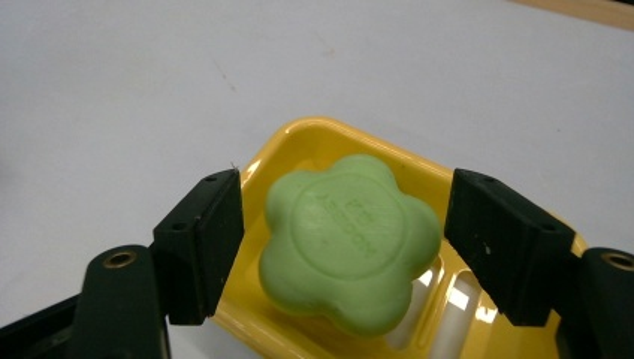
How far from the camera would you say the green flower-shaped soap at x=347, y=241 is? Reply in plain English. Depth: 10.4 centimeters.
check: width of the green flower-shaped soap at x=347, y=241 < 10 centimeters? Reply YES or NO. YES
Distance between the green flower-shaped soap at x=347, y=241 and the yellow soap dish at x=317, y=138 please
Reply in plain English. Straight line: 5.9 centimeters.
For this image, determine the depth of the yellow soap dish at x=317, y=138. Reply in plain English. 14.8 centimeters, roughly.
